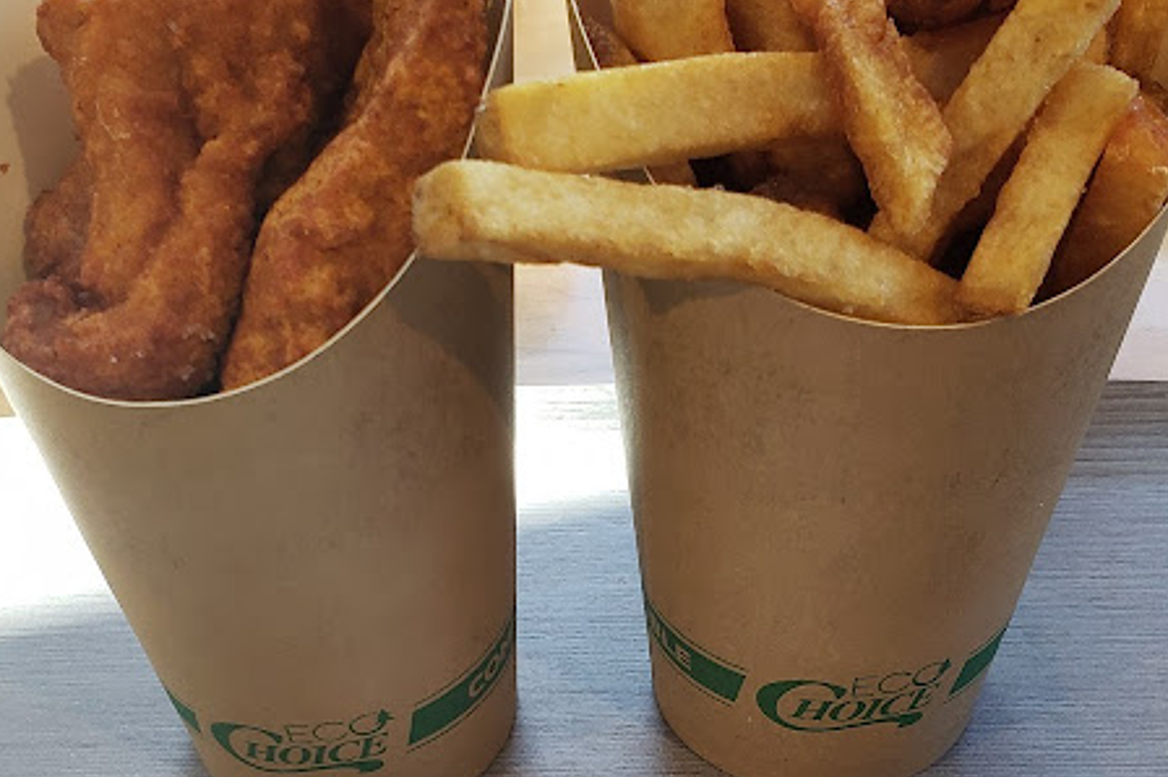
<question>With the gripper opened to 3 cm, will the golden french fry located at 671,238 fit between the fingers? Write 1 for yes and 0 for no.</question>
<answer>1</answer>
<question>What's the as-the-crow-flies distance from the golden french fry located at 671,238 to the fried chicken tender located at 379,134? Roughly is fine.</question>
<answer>Around 6 cm.</answer>
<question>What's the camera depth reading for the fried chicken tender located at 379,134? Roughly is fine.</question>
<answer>Around 37 cm.</answer>
